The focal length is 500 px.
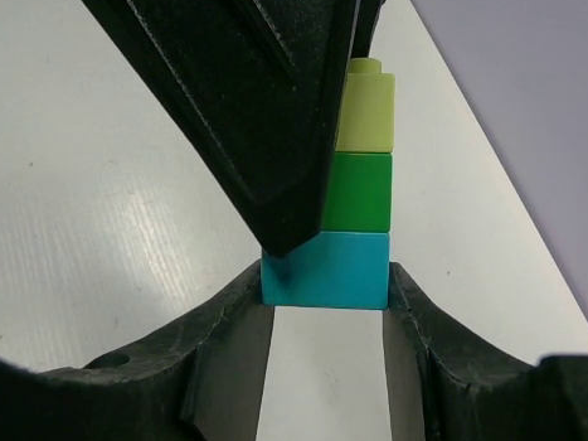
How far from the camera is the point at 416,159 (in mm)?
547

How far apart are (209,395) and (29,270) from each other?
36.7cm

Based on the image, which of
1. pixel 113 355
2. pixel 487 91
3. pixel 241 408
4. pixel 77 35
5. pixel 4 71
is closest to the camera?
pixel 113 355

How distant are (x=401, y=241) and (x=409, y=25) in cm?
31.1

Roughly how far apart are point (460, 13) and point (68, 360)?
570mm

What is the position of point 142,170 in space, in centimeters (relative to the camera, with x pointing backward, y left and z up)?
(-45.4, 13.3, 4.4)

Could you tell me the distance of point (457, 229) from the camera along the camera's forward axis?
52.4cm

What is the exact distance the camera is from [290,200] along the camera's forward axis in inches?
3.66

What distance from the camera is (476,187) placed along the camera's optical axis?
21.93 inches

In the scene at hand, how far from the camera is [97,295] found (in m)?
0.403

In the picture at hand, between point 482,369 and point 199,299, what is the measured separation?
1.216 feet

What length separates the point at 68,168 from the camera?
0.438m

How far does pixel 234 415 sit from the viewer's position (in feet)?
0.327

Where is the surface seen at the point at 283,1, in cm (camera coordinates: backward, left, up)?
(-8.6, 0.2, 3.8)

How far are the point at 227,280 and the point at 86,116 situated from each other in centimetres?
19.5

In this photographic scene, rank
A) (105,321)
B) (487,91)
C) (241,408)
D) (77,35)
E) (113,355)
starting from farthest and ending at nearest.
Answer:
(487,91) > (77,35) > (105,321) > (241,408) > (113,355)

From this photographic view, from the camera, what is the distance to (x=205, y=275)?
432 mm

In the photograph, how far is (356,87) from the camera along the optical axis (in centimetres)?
11.4

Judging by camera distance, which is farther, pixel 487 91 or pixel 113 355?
pixel 487 91

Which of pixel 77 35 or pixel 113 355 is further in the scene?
pixel 77 35

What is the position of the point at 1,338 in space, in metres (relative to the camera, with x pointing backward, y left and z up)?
(-0.375, 0.208, -0.084)

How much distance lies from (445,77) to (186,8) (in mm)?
586

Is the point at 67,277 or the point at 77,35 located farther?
the point at 77,35
